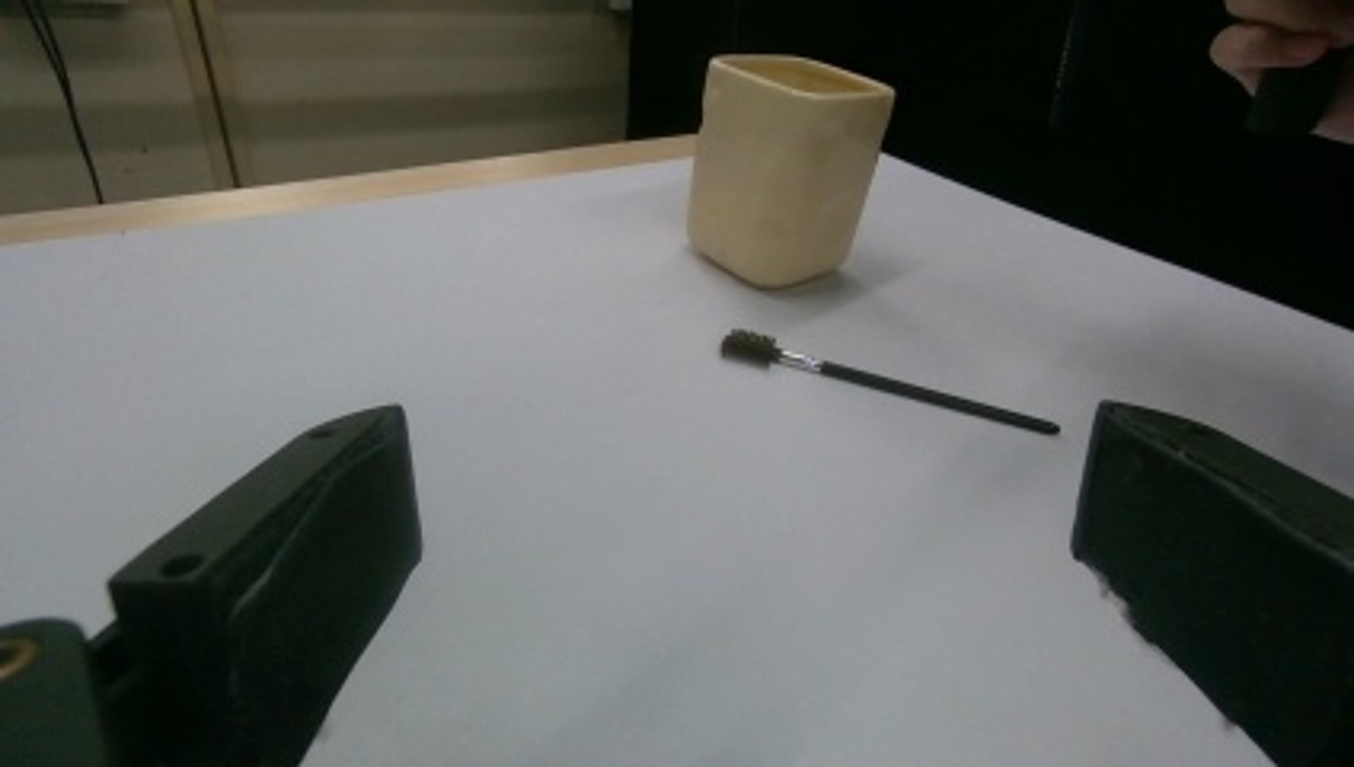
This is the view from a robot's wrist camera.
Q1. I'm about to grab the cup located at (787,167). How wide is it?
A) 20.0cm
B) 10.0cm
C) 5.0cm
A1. B

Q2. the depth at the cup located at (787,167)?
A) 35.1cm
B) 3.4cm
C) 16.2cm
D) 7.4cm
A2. A

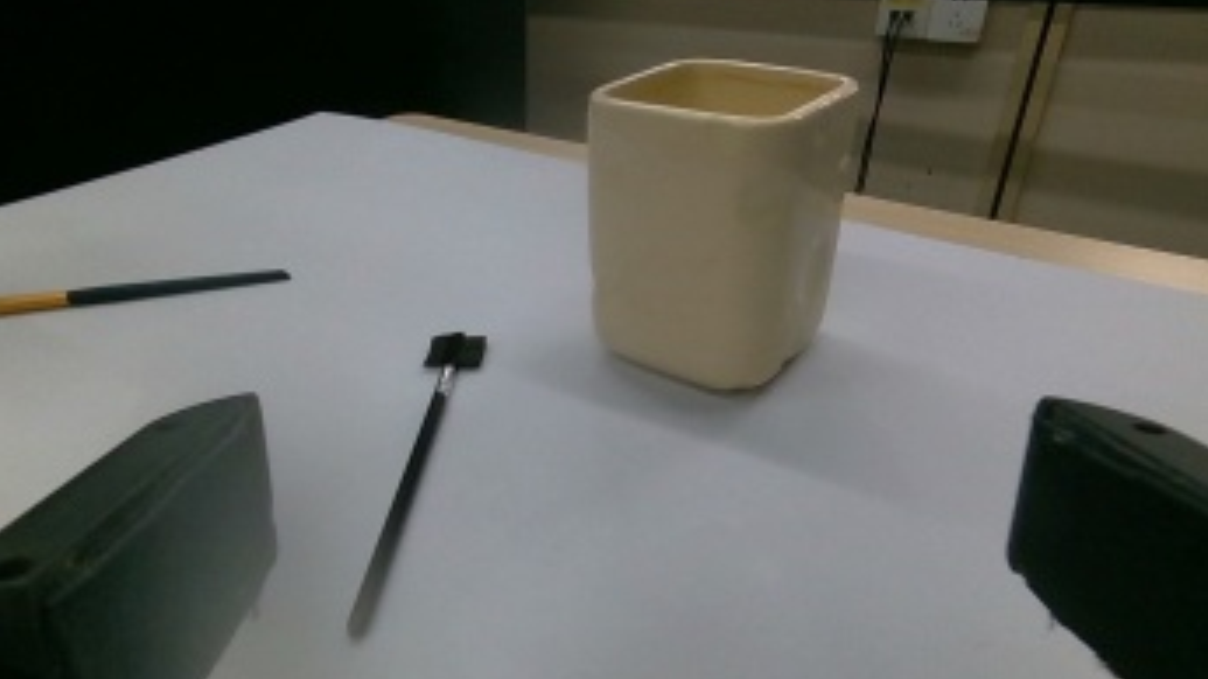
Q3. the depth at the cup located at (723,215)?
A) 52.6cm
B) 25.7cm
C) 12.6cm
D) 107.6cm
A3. B

